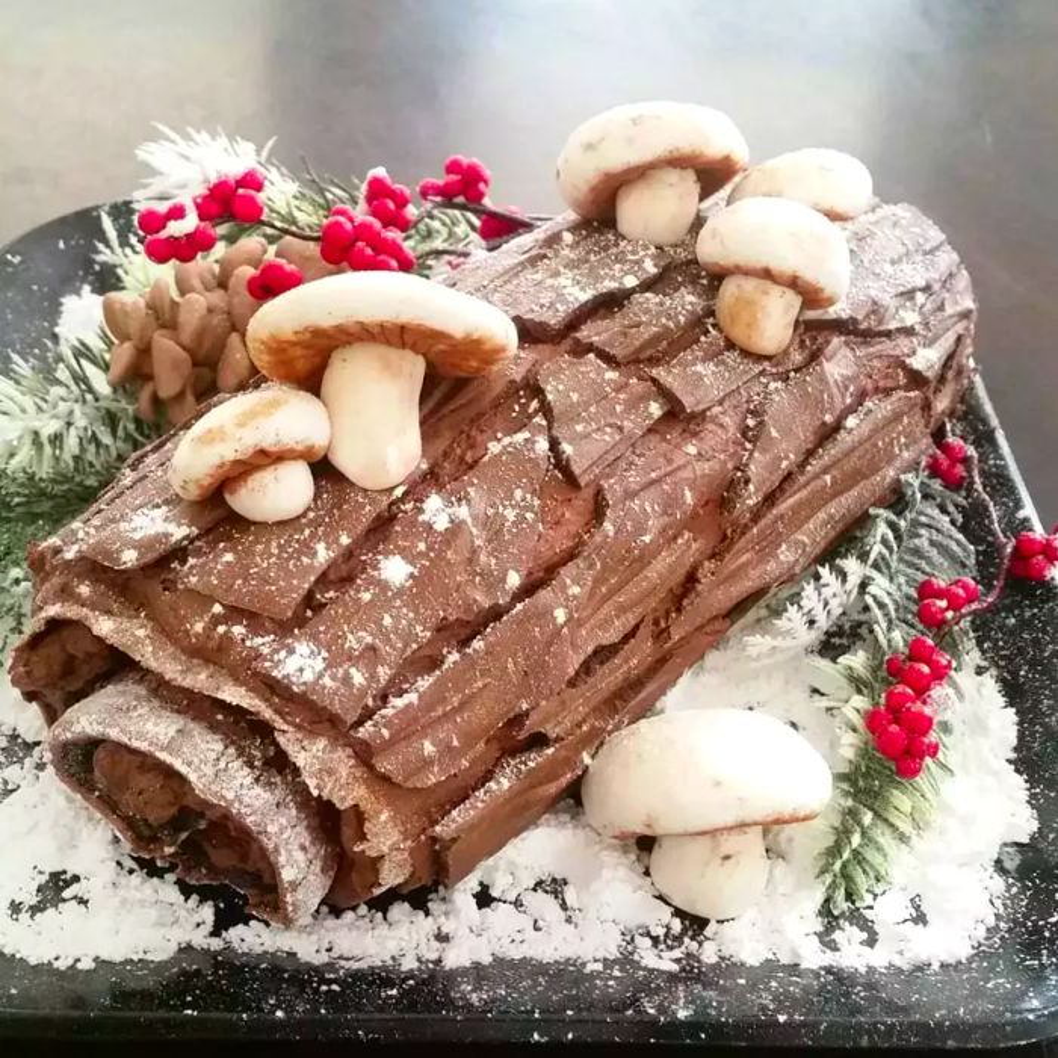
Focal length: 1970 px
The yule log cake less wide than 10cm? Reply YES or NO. NO.
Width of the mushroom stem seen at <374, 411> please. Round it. 2cm or so.
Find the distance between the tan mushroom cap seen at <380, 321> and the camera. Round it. Somewhere near 43cm.
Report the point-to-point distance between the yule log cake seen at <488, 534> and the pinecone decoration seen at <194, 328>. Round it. Somewhere around 13cm.
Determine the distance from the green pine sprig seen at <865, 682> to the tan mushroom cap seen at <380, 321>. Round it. Roughly 17cm in a straight line.
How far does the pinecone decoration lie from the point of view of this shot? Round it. Maybe 53cm.
